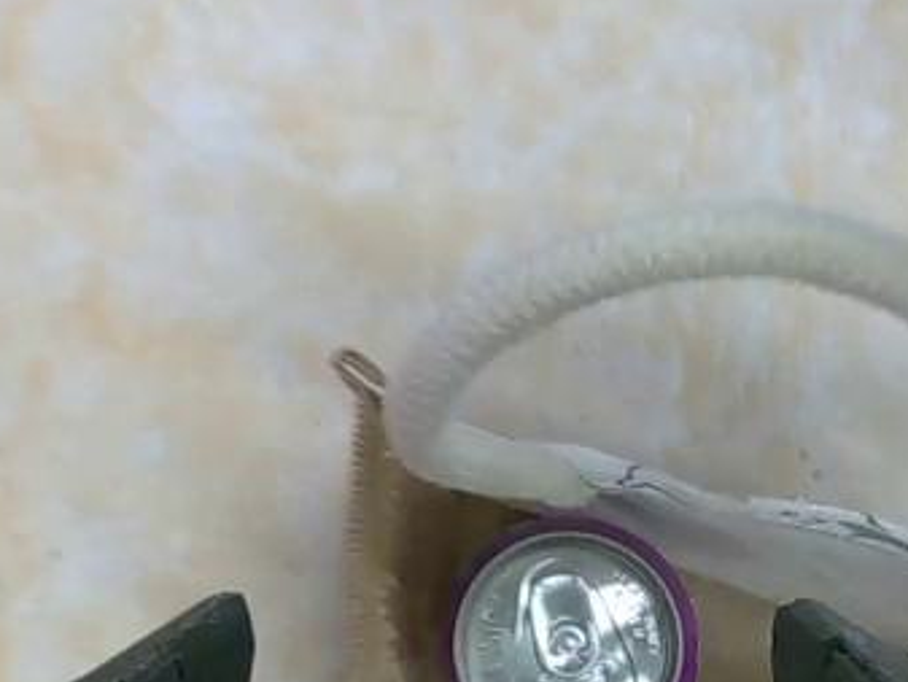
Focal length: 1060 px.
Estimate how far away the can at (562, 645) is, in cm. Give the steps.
Physical size ≈ 5.9 cm
Edges: (448, 645), (696, 645)
Apparent size = 696 - 448 = 248 px
Depth = focal length × physical size / apparent size = 1060 × 5.9 / 248 = 25.2 cm
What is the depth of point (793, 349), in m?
0.38
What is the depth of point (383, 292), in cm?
38.9
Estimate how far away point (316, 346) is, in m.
0.39
